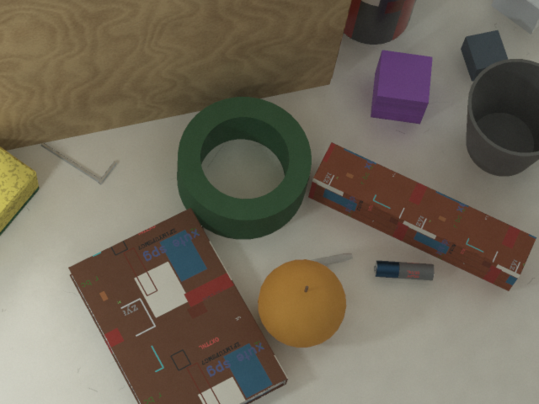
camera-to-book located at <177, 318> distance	1.27 metres
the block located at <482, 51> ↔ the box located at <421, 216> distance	0.18 metres
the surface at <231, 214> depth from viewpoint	1.27 metres
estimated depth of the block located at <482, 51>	1.37 metres
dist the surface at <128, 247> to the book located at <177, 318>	0.08 metres
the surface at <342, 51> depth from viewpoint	1.39 metres
